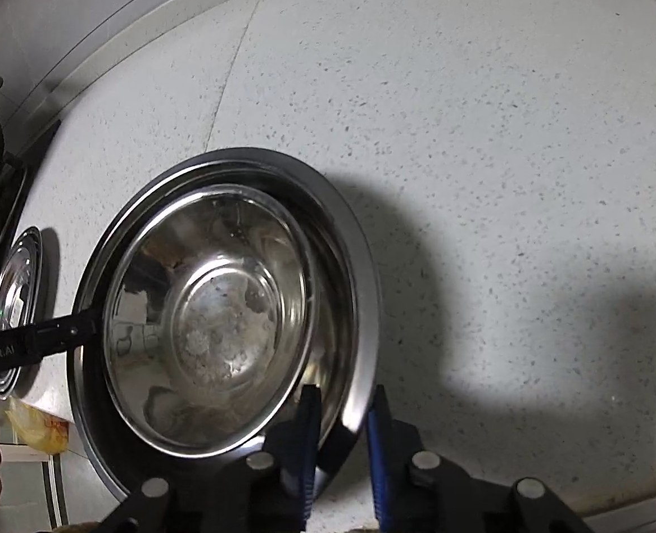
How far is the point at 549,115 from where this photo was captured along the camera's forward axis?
167mm

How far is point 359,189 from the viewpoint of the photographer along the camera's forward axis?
0.187 m

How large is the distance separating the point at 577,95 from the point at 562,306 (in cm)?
15.2

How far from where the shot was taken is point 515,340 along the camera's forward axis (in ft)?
0.441

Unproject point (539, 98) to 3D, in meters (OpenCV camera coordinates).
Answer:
(0.134, -0.114, 0.174)

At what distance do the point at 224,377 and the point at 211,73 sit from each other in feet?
0.951

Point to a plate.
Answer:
(16,300)

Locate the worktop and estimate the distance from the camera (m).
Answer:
(461,149), 0.177 m

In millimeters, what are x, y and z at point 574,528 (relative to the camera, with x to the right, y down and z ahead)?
(50, 52, 41)

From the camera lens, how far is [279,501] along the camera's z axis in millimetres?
64

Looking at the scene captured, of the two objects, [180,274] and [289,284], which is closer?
[289,284]

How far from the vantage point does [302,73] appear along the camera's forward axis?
0.802 feet

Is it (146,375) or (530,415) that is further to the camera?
(146,375)

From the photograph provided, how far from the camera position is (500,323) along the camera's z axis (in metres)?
0.140

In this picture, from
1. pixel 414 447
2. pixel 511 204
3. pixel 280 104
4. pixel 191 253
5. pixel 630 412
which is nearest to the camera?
pixel 414 447

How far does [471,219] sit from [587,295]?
6.9 cm

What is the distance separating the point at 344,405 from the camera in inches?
4.11

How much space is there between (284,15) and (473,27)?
0.199 metres

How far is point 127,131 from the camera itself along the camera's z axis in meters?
0.315
